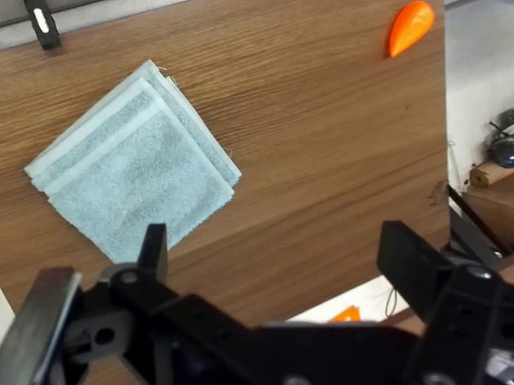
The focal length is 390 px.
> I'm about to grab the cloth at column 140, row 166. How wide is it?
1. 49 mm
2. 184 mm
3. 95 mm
2.
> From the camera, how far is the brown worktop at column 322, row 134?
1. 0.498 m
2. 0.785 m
1.
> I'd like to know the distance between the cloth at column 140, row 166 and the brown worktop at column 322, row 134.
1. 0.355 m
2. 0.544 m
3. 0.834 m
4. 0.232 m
4.
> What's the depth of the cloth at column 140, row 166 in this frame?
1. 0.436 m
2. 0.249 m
1.
